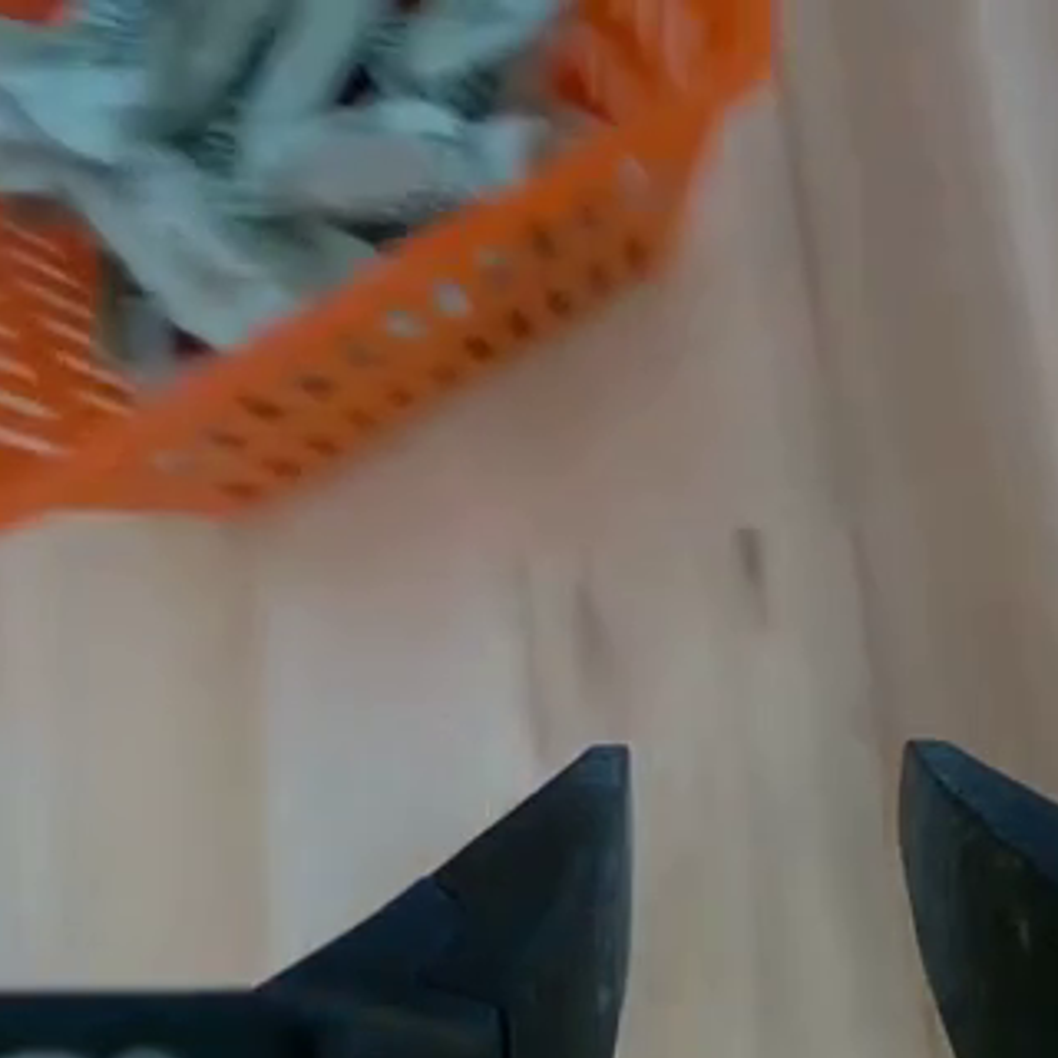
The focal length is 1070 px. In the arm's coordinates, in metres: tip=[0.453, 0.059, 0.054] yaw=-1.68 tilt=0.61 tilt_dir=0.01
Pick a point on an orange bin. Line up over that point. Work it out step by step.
Orange bin: at (21, 431)
Going straight down, the gripper lands at: (778, 824)
Offset right in the image ≈ -0.097 m
Offset up in the image ≈ 0.047 m
Image right, in the arm's axes = (cos(yaw), sin(yaw)) = (cos(-1.68), sin(-1.68)) = (-0.109, -0.994)
Image up, in the arm's axes = (-sin(yaw), cos(yaw)) = (0.994, -0.109)
Move = offset right × image right + offset up × image up = -0.097 × (-0.109, -0.994) + 0.047 × (0.994, -0.109) = (0.057, 0.091) m
Target = tip + move = (0.453, 0.059) + (0.057, 0.091) = (0.510, 0.150) m
Length of the move = √(0.057² + 0.091²) = 0.107 m
Lined up to begin with (within 0.02 m)? 0.107 ≥ 0.02, so no
